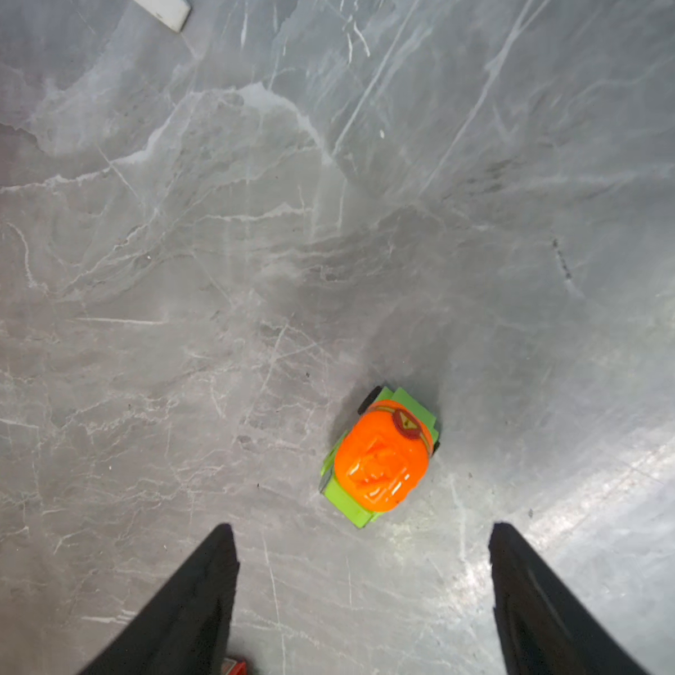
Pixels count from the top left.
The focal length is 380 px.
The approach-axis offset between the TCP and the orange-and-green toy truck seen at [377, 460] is 2.6 centimetres.
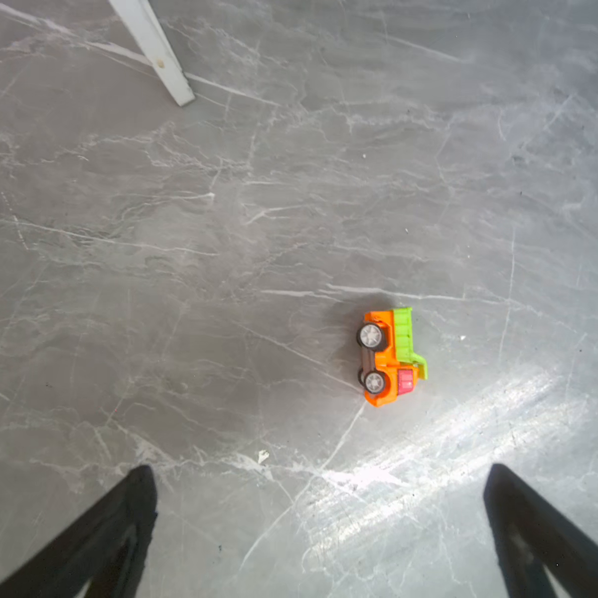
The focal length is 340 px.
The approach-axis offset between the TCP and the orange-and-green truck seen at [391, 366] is 7.9 centimetres.
